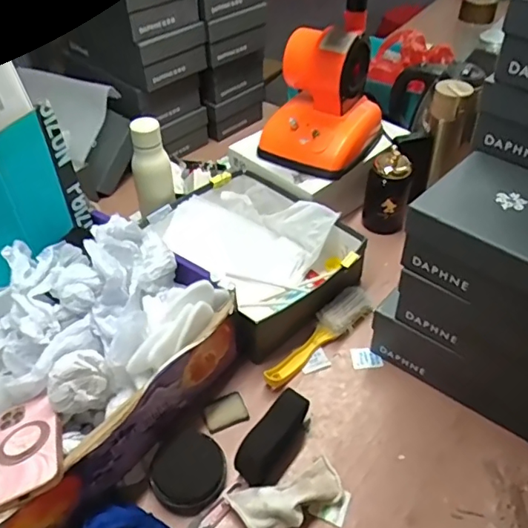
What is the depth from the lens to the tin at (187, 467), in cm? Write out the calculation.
Edge pixels: (188, 429), (188, 515)
True size across the view ≈ 10.8 cm
Apparent size = 515 - 429 = 86 px
Focal length ≈ 530 px
Distance from the camera = focal length * true size / apparent size = 530 * 10.8 / 86 = 66.6 cm
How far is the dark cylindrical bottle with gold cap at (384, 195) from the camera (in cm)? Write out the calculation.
Edge pixels: (394, 146), (378, 234)
True size across the view ≈ 16.1 cm
Apparent size = sqrt((394 - 378)^2 + (234 - 146)^2) = 89 px
Distance from the camera = focal length * true size / apparent size = 530 * 16.1 / 89 = 95.9 cm
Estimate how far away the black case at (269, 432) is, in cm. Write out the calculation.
Edge pixels: (305, 397), (246, 482)
True size across the view ≈ 13.4 cm
Apparent size = sqrt((305 - 246)^2 + (482 - 397)^2) = 103 px
Distance from the camera = focal length * true size / apparent size = 530 * 13.4 / 103 = 69.0 cm
